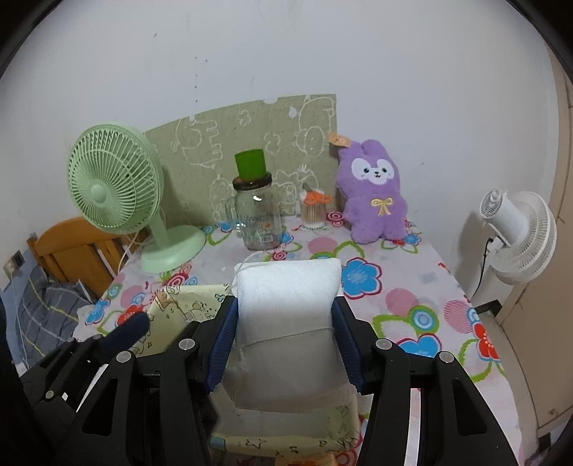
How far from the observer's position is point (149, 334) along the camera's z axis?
0.178 m

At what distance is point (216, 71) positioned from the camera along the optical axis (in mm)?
344

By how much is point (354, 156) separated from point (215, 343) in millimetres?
426

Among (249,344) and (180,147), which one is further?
(180,147)

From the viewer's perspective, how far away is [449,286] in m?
0.280

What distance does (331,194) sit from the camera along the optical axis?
0.511 m

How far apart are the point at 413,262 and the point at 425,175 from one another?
28.3 cm

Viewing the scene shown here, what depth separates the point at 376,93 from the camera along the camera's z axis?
36.7 centimetres

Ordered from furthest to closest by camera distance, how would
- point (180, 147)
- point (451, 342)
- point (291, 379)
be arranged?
1. point (180, 147)
2. point (451, 342)
3. point (291, 379)

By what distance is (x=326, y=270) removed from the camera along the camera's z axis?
0.121 meters

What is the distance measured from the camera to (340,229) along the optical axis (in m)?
0.454

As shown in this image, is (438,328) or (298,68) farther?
(298,68)

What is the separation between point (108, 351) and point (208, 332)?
0.270 feet

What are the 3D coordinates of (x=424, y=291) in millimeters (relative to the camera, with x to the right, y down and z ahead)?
(214, 70, 284)

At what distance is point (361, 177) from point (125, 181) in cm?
40.9

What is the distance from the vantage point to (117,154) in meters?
0.238

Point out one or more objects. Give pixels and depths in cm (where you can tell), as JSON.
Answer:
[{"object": "white fan", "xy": [519, 236]}, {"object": "white drawstring pouch", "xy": [286, 308], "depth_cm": 10.3}]

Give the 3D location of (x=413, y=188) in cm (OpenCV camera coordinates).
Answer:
(33.4, -14.8, 49.1)
